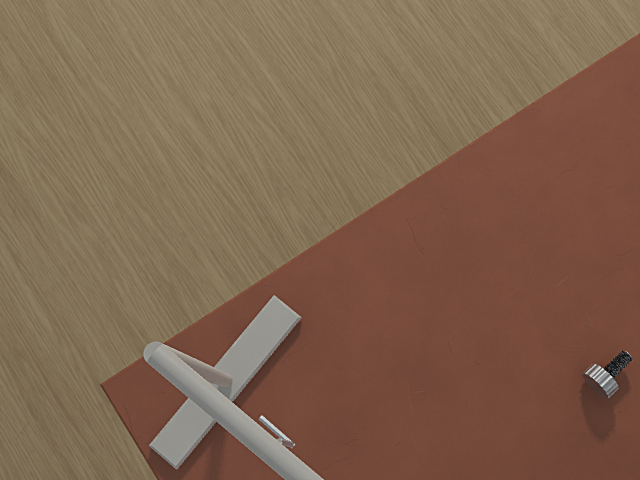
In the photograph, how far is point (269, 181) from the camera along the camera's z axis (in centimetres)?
140.0

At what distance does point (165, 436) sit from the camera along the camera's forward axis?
2.295ft

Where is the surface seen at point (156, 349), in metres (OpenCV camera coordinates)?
(-0.075, 0.050, 0.394)

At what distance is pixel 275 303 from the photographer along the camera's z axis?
72.2 centimetres

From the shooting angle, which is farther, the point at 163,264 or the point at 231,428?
the point at 163,264

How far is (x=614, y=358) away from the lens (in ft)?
2.330

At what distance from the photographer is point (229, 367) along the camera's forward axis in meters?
0.711

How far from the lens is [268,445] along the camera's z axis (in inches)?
15.16

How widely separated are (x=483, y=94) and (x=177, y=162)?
0.521 meters

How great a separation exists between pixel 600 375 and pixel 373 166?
760 millimetres

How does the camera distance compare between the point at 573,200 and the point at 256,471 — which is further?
the point at 573,200

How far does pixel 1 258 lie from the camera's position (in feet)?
4.504

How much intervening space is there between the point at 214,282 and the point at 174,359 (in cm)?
97.8

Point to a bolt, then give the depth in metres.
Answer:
[606,375], 0.694 metres

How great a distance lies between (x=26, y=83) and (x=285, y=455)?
3.953 feet

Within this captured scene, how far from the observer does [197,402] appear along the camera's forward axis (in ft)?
1.282

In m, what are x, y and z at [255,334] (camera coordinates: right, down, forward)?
(-0.054, 0.079, 0.716)

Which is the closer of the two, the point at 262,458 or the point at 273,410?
the point at 262,458
